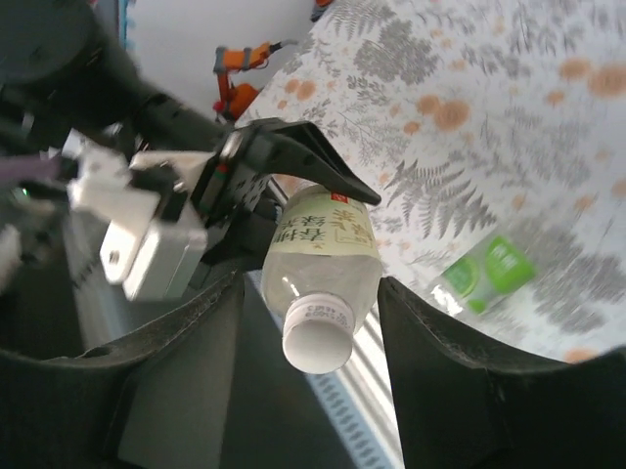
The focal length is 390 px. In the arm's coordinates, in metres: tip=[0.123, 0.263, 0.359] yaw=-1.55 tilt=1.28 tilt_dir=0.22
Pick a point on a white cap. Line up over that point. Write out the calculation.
White cap: at (318, 329)
Where the gripper would land: (344, 293)
Error right in the image ≈ -0.004 m
Error up in the image ≈ -0.017 m
Image right, in the arm's axes = (cos(yaw), sin(yaw)) = (cos(-1.55), sin(-1.55)) = (0.021, -1.000)
Image up, in the arm's axes = (-sin(yaw), cos(yaw)) = (1.000, 0.021)
Move = error right × image right + error up × image up = -0.004 × (0.021, -1.000) + (-0.017) × (1.000, 0.021) = (-0.017, 0.004) m
Goal = tip + move = (0.123, 0.263) + (-0.017, 0.004) = (0.106, 0.267) m
Length of the move = √((-0.017)² + 0.004²) = 0.017 m
Lined up before moving (within 0.02 m)? 0.017 < 0.02, so yes
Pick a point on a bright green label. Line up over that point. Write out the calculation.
Bright green label: at (494, 269)
Where the gripper would land: (344, 293)
Error right in the image ≈ 0.023 m
Error up in the image ≈ 0.066 m
Image right, in the arm's axes = (cos(yaw), sin(yaw)) = (cos(-1.55), sin(-1.55)) = (0.021, -1.000)
Image up, in the arm's axes = (-sin(yaw), cos(yaw)) = (1.000, 0.021)
Move = error right × image right + error up × image up = 0.023 × (0.021, -1.000) + 0.066 × (1.000, 0.021) = (0.066, -0.022) m
Goal = tip + move = (0.123, 0.263) + (0.066, -0.022) = (0.189, 0.241) m
Length of the move = √(0.066² + (-0.022)²) = 0.070 m
Lined up before moving (within 0.02 m)? 0.070 ≥ 0.02, so no
